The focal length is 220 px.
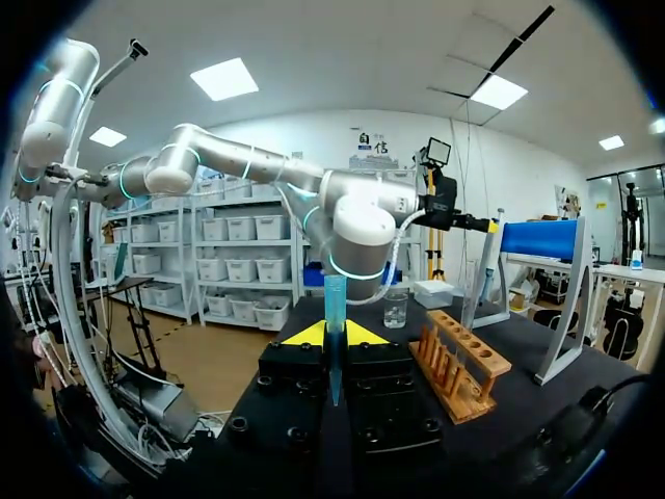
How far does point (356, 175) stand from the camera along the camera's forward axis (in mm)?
423

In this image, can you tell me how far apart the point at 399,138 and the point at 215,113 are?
2445mm

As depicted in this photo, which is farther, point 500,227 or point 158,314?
point 158,314

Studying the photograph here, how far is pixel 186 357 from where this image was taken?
135.8 cm

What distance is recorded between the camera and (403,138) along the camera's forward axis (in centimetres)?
247.1

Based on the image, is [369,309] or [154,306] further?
[154,306]

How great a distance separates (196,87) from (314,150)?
5.482 feet

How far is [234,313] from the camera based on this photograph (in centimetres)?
212.7

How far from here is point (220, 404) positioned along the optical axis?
0.922m

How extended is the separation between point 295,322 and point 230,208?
226.0cm

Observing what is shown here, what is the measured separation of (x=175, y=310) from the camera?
80.83 inches

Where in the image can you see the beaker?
[395, 309]

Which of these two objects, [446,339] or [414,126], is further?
[414,126]

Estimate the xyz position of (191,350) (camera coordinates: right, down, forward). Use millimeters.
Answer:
(-1304, 973, 1471)

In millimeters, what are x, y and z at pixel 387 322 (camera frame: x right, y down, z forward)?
(132, 212, 542)

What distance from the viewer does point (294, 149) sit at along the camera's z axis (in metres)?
2.497

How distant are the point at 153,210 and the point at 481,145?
4596 millimetres

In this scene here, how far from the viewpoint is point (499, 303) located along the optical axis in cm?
186.8
